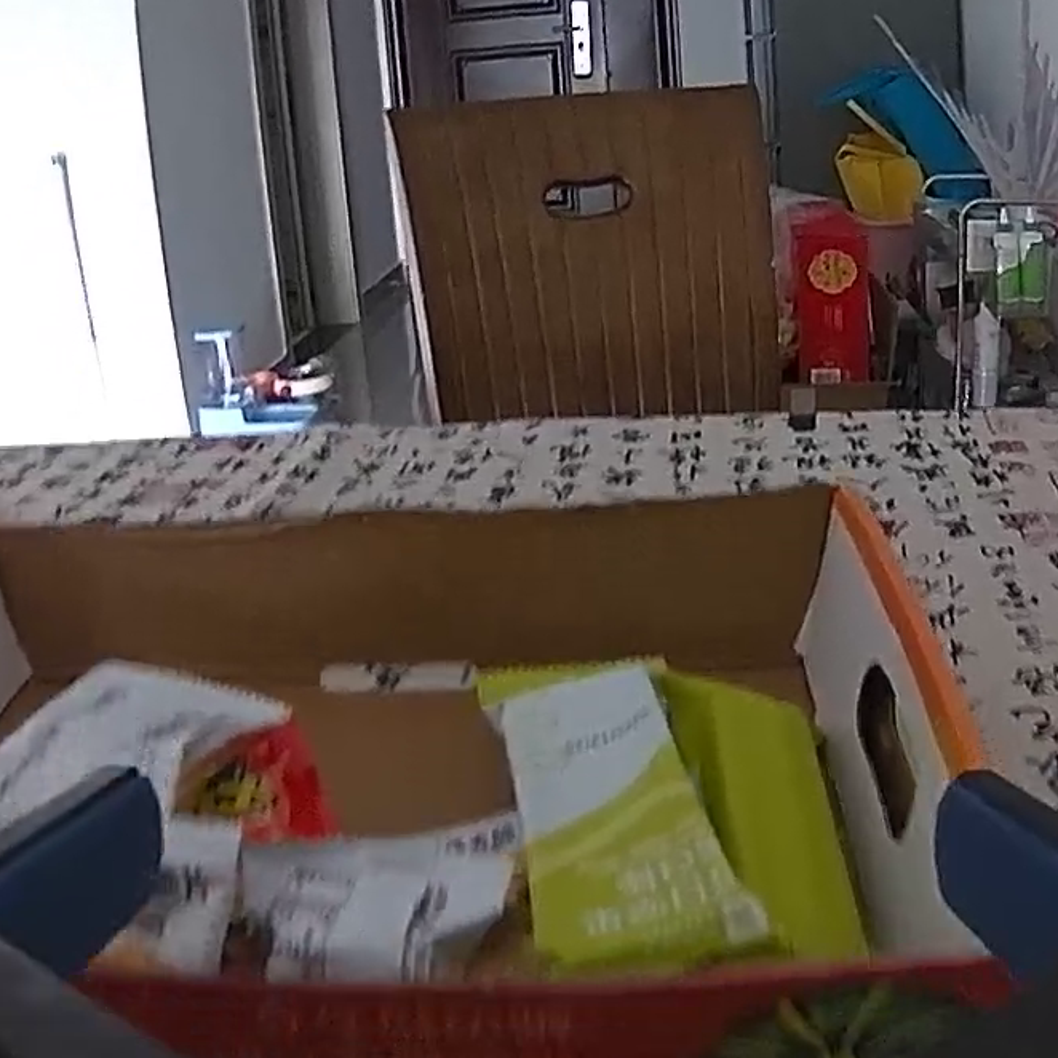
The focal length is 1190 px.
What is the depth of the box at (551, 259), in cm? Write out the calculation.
Real size ≈ 37.4 cm
Opposite edges: (413, 268), (769, 247)
Size in pixels = sqrt((769 - 413)^2 + (268 - 247)^2) = 357 px
Depth = focal length * real size / size in pixels = 1190 * 37.4 / 357 = 124.7 cm
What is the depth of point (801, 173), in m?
2.967
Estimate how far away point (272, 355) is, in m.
3.487
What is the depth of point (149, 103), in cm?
263.7
